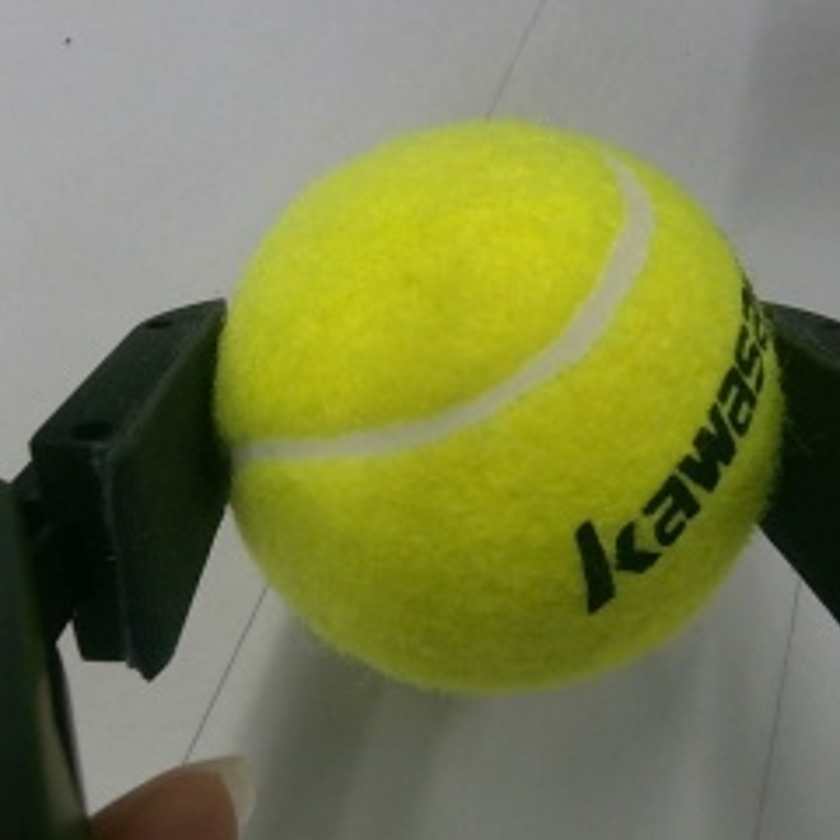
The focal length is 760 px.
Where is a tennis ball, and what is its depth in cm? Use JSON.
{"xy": [498, 411], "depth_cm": 6.0}
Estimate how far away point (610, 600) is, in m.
0.065
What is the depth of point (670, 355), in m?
0.062
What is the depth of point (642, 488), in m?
0.062
